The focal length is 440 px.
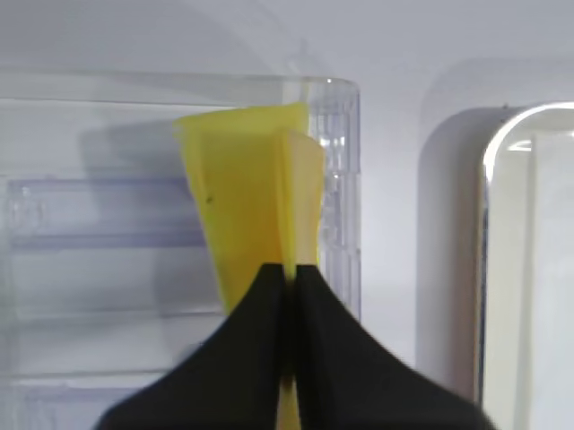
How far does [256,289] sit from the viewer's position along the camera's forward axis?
10.0 centimetres

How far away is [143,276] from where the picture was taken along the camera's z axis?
22.3 cm

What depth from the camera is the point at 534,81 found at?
0.218m

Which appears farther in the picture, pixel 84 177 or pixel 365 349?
pixel 84 177

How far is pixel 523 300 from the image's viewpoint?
22.2 cm

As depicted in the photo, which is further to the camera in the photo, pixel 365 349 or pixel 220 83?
pixel 220 83

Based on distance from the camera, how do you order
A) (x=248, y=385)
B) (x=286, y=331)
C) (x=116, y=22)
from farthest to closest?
(x=116, y=22)
(x=286, y=331)
(x=248, y=385)

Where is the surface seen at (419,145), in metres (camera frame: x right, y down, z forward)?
(0.065, -0.024, 0.219)

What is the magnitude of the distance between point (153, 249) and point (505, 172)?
0.180 m

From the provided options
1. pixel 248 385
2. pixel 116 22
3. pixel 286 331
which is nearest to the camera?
pixel 248 385

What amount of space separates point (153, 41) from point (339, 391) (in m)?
0.198

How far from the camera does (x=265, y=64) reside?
0.216 meters

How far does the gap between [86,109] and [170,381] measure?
18.5 cm

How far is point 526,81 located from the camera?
21.8 cm

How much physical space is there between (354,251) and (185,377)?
0.163m

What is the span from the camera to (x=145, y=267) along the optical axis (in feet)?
0.731

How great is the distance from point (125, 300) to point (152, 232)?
0.038 m

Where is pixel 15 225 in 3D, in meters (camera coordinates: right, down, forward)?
(-0.136, 0.015, 0.221)

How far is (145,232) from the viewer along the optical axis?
22.1cm

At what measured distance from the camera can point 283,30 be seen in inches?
8.48

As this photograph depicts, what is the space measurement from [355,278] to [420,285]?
1.29 inches

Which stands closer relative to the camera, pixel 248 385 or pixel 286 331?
pixel 248 385

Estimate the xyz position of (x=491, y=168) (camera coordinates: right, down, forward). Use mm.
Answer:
(100, -13, 217)
